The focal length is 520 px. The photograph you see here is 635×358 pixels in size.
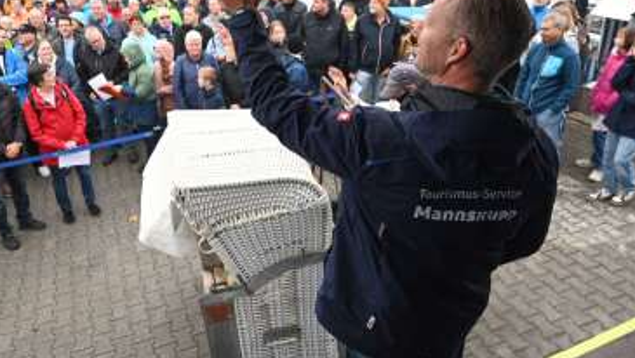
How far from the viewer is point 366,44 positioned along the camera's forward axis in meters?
7.32

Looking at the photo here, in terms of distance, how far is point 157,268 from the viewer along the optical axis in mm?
5176

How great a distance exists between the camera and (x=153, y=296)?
15.7 ft

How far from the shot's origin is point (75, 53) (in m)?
7.02

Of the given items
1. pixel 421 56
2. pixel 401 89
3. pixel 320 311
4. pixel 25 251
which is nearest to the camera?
pixel 421 56

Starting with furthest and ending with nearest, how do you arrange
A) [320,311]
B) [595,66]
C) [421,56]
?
[595,66] → [320,311] → [421,56]

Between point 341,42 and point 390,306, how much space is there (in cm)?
580

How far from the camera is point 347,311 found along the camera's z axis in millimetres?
2193

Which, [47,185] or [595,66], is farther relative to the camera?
[595,66]

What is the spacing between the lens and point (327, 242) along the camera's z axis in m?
3.29

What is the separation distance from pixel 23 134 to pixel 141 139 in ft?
6.36

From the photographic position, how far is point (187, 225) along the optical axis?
3143 mm

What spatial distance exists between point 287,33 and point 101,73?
9.60 ft

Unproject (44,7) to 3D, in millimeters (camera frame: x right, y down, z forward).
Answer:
(-6049, -3787, 10527)

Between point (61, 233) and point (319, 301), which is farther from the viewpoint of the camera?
point (61, 233)

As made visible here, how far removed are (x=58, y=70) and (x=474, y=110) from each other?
6387 mm

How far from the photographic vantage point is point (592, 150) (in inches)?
283

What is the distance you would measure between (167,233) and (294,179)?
864 millimetres

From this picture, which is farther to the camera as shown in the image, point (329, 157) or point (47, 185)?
point (47, 185)

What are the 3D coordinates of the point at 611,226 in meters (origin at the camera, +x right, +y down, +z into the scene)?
(2.95, 0.47, 5.75)

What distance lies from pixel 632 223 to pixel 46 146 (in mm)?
6346

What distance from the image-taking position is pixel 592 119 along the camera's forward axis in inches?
292

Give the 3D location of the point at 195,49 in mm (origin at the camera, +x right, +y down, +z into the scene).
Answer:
(-1525, -1611, 6173)
